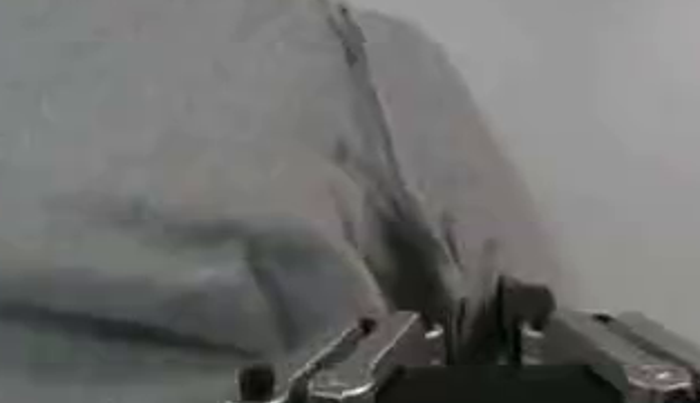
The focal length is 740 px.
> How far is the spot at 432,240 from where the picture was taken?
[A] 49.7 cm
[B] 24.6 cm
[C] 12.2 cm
[B] 24.6 cm
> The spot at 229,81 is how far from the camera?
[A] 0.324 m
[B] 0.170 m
[A] 0.324 m
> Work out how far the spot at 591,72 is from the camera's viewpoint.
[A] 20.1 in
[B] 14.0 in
[B] 14.0 in
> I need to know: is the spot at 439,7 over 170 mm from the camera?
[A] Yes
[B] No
[A] Yes
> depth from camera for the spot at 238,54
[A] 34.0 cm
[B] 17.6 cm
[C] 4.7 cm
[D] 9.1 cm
[A] 34.0 cm
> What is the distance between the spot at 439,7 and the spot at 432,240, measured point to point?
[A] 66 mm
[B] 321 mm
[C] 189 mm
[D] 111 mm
[C] 189 mm
